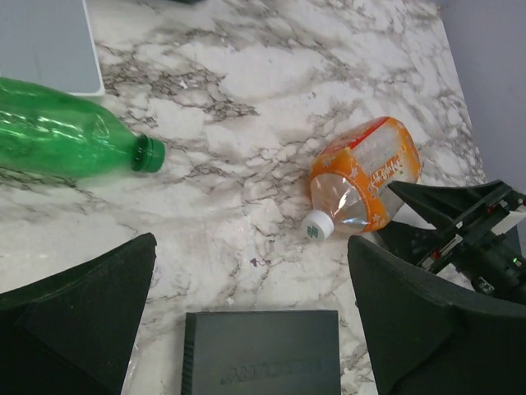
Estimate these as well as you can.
Q: If the two were slid sideways, each keeping its distance from the camera, until they overlapped in the picture, which of the small orange bottle seen at <373, 155> or the green bottle seen at <55, 133> would be partly hidden?
A: the small orange bottle
Q: A person faces the camera. To push the white cap seen at <316, 225> toward the green bottle seen at <55, 133>, which way should they slide it, their right or left?
A: right
Q: Suppose two copies of the small orange bottle seen at <373, 155> slid sideways at the same speed in opposite directions. Which way, right or left, is the one that exits the photo first going?
A: right
Q: Suppose the picture is drawn on a screen starting at its bottom row. Which shows up first, the white cap seen at <316, 225> or the small orange bottle seen at <373, 155>?
A: the white cap
Q: Seen from the wrist camera, if the gripper carried a box over to the green bottle seen at <55, 133>, which way would the gripper move, left or right?
A: left
Q: If the items were listed from top to bottom as they appear in the image, would the white cap seen at <316, 225> come before the green bottle seen at <55, 133>?
A: no
